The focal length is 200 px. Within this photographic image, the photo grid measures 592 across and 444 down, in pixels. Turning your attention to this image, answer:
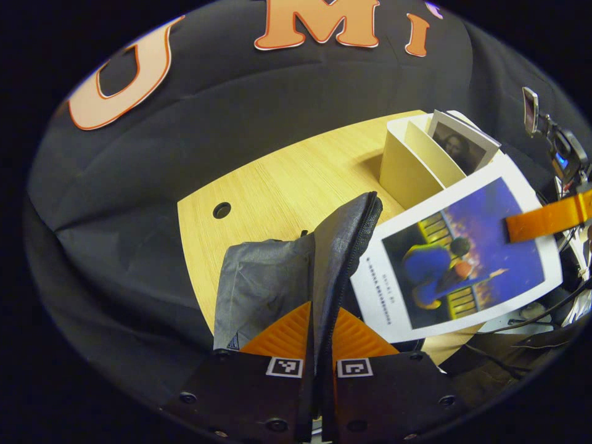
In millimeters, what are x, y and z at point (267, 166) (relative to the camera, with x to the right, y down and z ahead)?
(-88, -186, 563)

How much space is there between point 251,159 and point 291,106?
218 millimetres

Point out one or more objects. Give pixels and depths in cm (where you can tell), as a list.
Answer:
- grey schoolbag (259, 287): 34.9 cm
- bookshelf (411, 167): 32.3 cm
- wooden table (280, 179): 52.6 cm
- blue-covered book (459, 258)

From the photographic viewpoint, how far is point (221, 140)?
45.9 cm

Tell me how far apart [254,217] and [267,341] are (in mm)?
404

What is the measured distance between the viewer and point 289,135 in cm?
56.3

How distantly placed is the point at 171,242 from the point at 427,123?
2.839 ft

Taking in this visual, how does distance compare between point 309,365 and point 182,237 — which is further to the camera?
point 182,237

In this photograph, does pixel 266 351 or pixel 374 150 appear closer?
pixel 266 351

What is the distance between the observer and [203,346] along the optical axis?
0.528 m

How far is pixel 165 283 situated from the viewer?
558 millimetres

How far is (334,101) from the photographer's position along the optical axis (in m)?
0.507

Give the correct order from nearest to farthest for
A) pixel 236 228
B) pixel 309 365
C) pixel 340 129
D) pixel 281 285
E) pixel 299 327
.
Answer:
1. pixel 309 365
2. pixel 299 327
3. pixel 281 285
4. pixel 236 228
5. pixel 340 129

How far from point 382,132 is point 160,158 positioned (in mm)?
702

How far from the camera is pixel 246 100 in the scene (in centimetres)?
39.0

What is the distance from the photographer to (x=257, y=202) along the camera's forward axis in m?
0.496

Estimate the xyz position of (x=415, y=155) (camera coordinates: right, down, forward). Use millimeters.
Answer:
(213, -140, 293)

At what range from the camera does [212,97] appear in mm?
336
